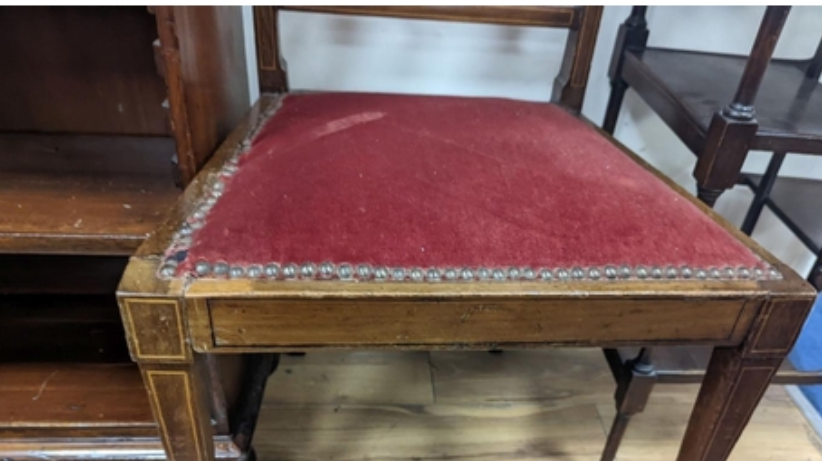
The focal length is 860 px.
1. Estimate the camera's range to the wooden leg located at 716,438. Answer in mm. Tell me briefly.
Estimated at 678 millimeters.
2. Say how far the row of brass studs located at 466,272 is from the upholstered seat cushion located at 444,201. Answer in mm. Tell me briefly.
Estimated: 71 millimeters.
